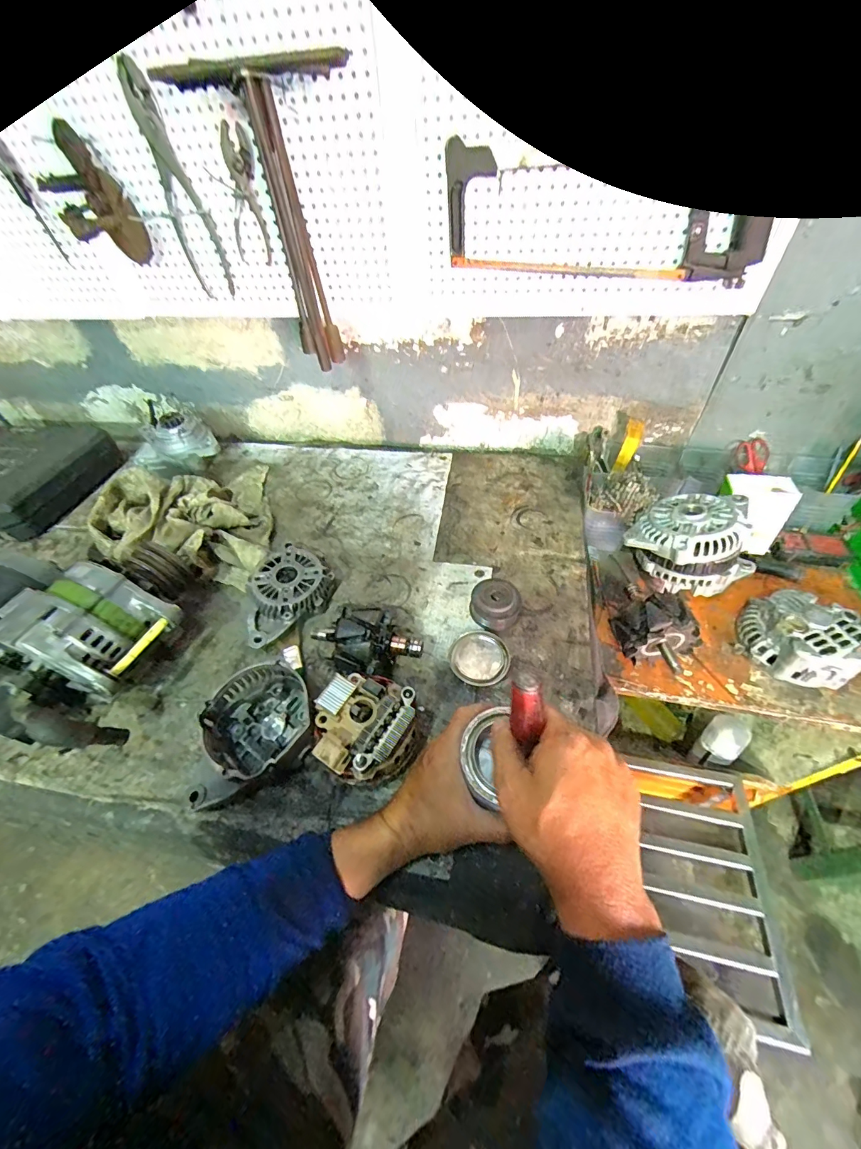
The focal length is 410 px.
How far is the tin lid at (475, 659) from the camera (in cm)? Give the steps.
Endpoints: (448, 659), (510, 659)
True size ≈ 8.1 cm
Size in pixels = 510 - 448 = 62 px
Depth = focal length * true size / size in pixels = 410 * 8.1 / 62 = 53.6 cm
